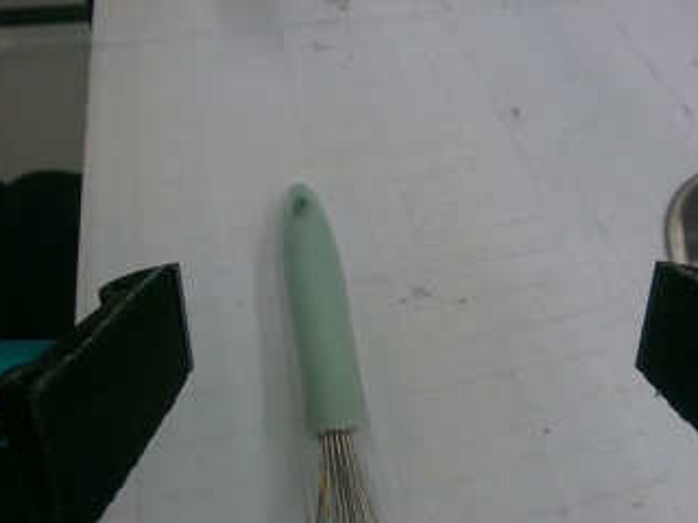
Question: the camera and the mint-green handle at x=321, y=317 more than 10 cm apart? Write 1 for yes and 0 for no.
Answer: 1

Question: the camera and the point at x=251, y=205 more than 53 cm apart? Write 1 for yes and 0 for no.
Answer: 0

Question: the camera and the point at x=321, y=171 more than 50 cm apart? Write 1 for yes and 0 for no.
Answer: 0

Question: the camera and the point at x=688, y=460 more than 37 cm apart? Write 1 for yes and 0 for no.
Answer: 0

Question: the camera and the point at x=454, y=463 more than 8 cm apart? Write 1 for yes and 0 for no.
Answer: 1

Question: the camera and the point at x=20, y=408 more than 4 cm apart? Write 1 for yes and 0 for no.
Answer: 1

